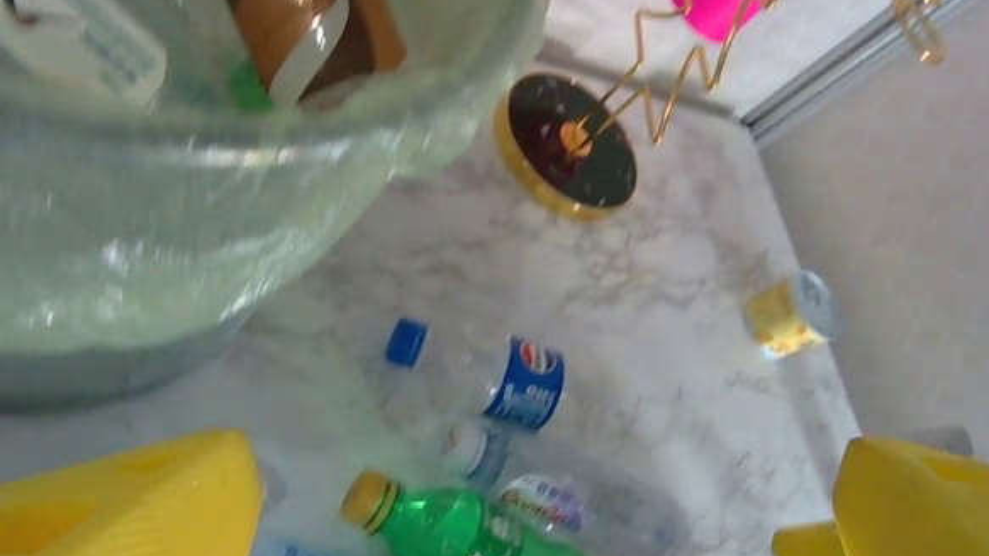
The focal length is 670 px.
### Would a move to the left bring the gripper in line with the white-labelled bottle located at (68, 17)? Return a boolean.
True

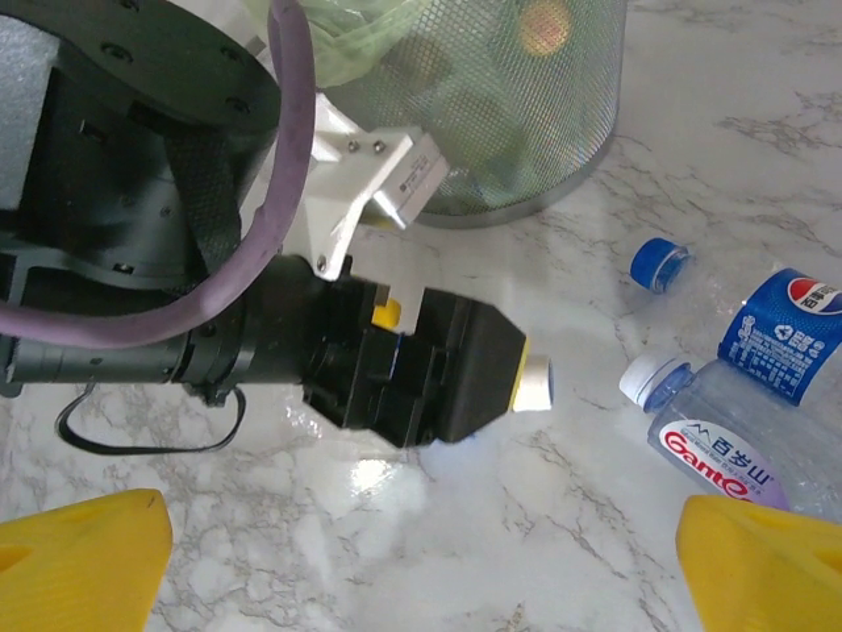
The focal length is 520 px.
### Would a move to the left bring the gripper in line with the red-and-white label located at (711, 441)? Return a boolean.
False

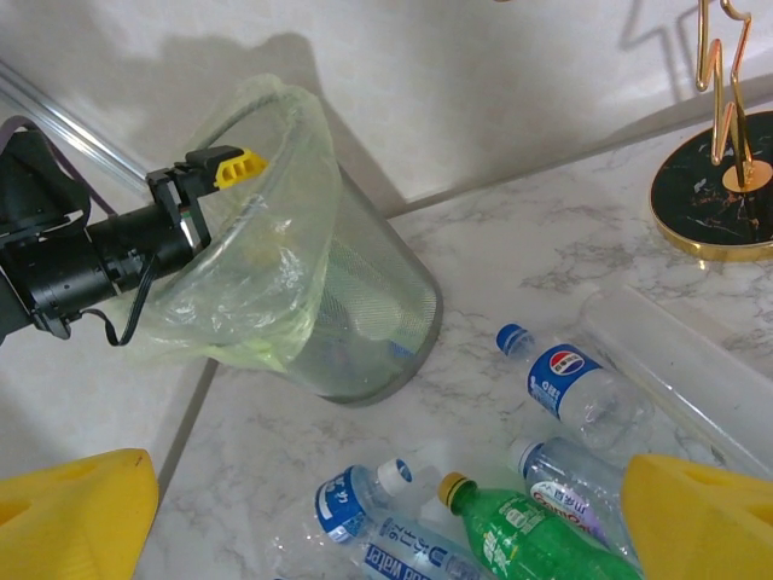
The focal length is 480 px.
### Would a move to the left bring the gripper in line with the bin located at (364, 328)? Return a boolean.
True

